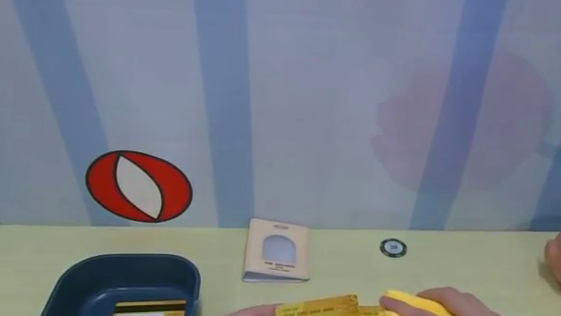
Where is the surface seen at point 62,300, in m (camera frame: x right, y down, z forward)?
(-0.247, 0.179, 0.582)

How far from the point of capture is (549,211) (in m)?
0.736

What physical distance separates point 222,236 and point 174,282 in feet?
0.403

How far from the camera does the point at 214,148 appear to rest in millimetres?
672

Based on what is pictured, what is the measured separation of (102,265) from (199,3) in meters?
0.354

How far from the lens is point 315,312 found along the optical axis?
0.490 meters

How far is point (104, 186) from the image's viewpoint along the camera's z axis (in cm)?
71.2

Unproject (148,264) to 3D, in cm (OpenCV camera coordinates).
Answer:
(-16.2, 14.5, 62.6)

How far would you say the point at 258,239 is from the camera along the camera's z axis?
70.5 centimetres

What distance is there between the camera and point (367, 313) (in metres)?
0.519

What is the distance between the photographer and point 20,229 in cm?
72.6

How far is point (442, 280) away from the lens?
669 mm

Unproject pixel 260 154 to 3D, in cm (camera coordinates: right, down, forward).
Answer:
(-2.7, -0.4, 67.4)

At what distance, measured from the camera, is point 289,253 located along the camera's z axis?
0.697m

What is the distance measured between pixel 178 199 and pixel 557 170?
53.9 centimetres
